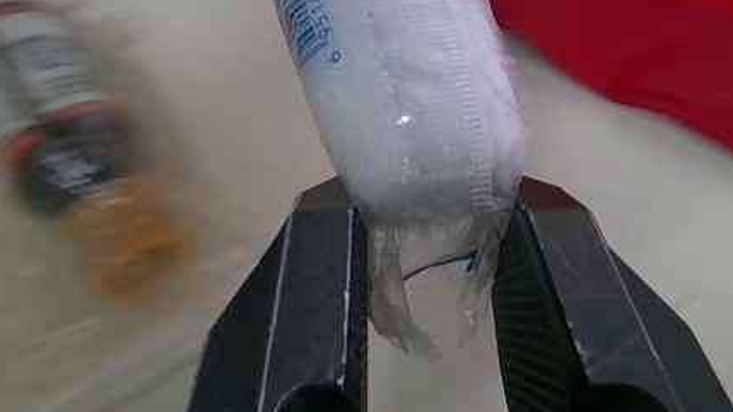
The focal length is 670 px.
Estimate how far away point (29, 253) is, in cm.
13.1
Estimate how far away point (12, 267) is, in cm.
13.0
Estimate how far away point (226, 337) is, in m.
0.064
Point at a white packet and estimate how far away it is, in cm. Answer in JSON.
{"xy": [398, 50], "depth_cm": 8.1}
